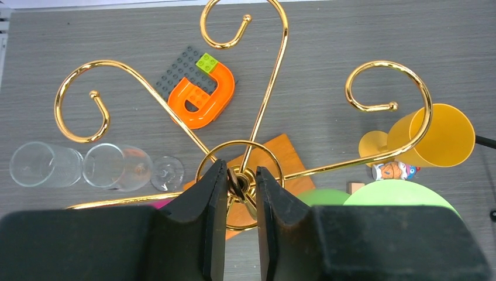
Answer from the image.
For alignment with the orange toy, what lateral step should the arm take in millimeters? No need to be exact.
Probably 66 mm left.
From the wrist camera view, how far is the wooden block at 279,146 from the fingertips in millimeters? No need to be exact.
approx 326 mm
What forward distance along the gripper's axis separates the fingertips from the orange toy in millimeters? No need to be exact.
Estimated 277 mm.
